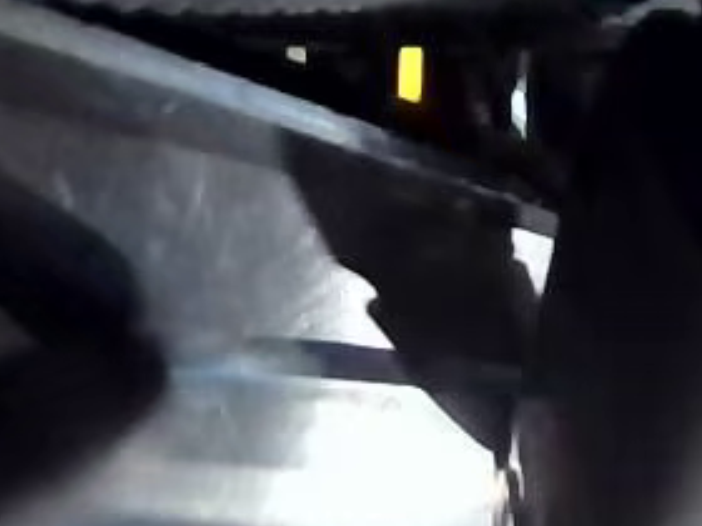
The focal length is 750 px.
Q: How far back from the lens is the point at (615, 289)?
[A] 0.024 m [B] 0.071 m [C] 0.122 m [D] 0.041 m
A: [B] 0.071 m
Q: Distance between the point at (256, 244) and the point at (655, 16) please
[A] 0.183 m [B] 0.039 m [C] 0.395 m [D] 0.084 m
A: [D] 0.084 m
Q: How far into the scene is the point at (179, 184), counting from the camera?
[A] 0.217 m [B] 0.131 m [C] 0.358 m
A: [B] 0.131 m
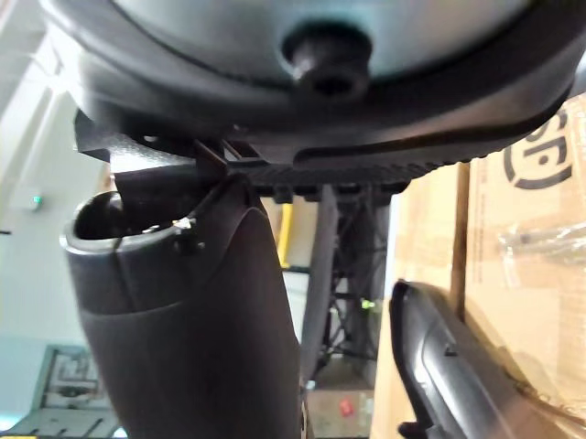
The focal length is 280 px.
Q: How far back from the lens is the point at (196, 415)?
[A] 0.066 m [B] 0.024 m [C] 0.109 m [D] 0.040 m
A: [A] 0.066 m
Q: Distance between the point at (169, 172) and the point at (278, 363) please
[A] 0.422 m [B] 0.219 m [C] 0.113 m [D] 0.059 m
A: [D] 0.059 m
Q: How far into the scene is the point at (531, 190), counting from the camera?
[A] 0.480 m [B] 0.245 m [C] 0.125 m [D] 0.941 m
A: [B] 0.245 m
